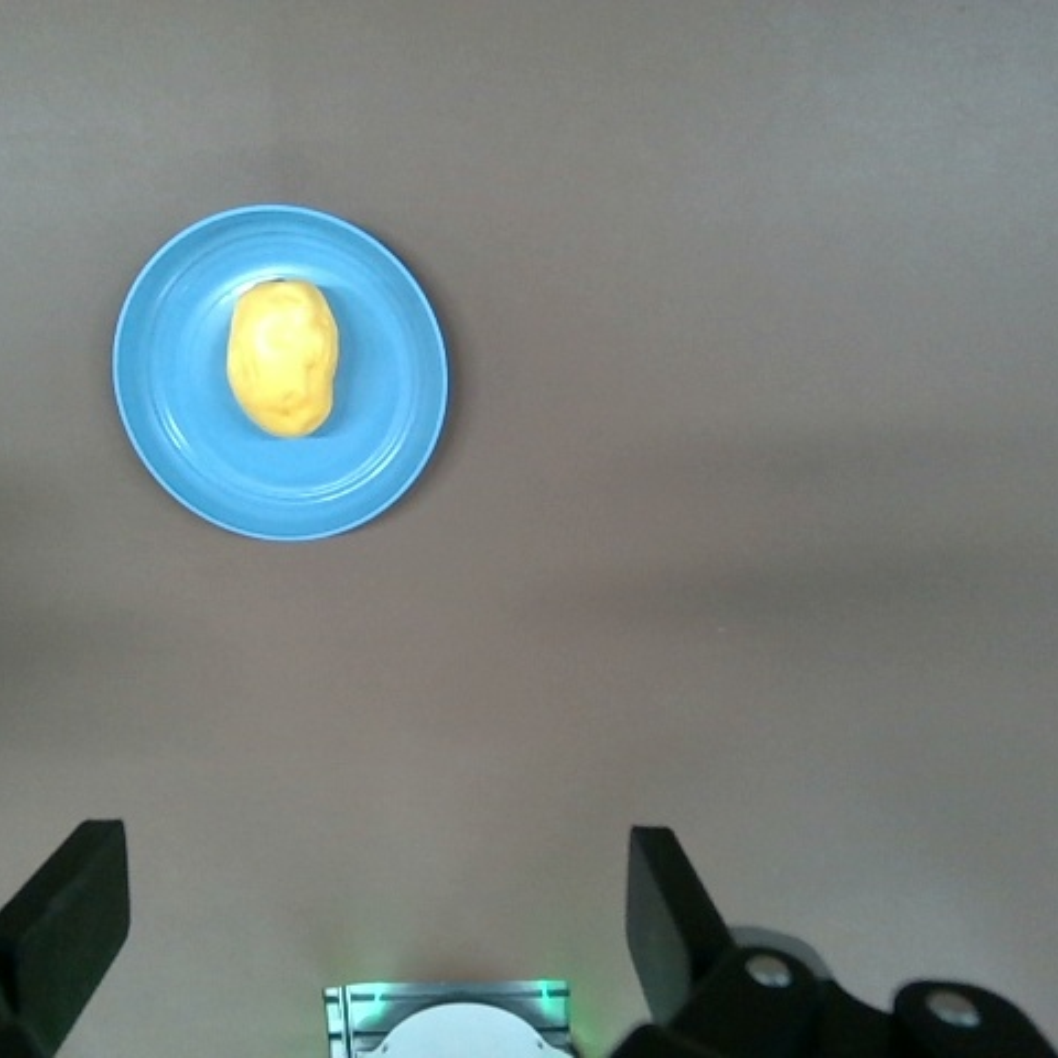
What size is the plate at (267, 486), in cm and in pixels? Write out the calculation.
Actual span ≈ 19.8 cm
Edges: (281, 206), (281, 538)
Span in the image = 538 − 206 = 332 px
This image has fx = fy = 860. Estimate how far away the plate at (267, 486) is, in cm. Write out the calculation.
Distance = focal length × actual span / span in the image = 860 × 19.8 / 332 = 51.3 cm
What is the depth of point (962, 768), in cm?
60.2
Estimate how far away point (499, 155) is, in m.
0.493
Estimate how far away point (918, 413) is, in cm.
53.3
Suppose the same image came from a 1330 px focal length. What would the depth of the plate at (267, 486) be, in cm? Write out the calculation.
Distance = focal length × actual span / span in the image = 1330 × 19.8 / 332 = 79.3 cm
